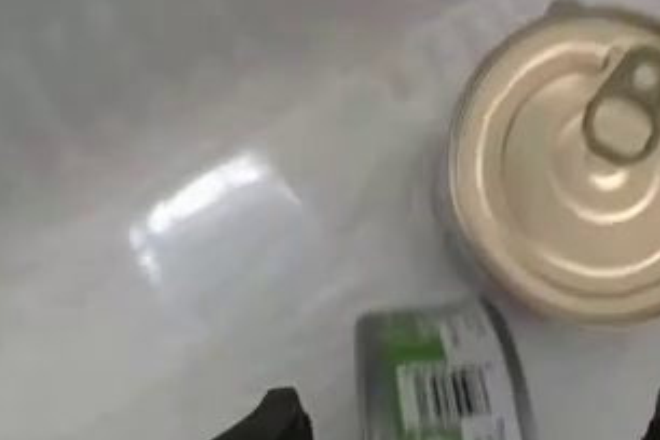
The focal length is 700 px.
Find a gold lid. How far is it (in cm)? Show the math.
Pixel: (600, 145)
Endpoints: (581, 319), (621, 9)
Apparent span = √((621 - 581)² + (319 - 9)²) = 313 px
Physical span ≈ 8.6 cm
Distance from the camera = focal length × physical span / apparent span = 700 × 8.6 / 313 = 19.2 cm
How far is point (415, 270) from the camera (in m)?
0.22
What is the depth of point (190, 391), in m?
0.21
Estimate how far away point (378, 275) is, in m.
0.22
